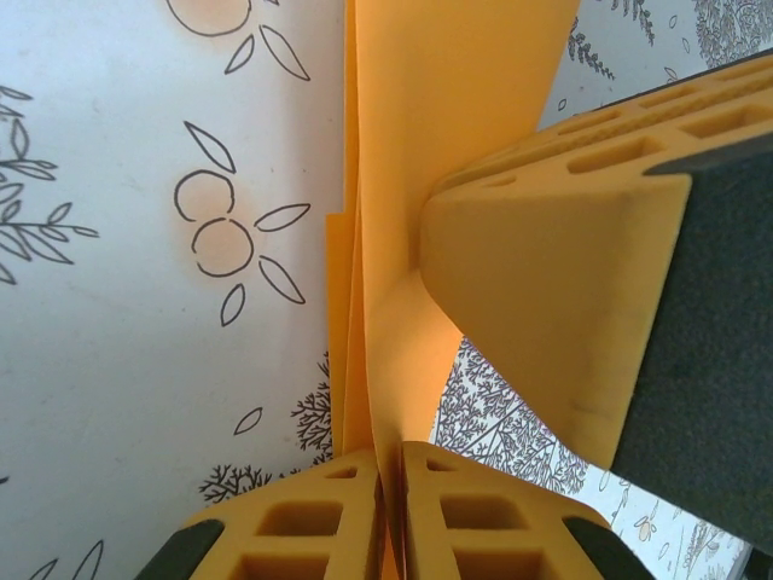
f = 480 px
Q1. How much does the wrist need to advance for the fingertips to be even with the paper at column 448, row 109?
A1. 23 millimetres

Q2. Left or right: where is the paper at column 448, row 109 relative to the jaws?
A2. right

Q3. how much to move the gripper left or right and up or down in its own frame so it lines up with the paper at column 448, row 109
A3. 10 millimetres to the right and 64 millimetres up

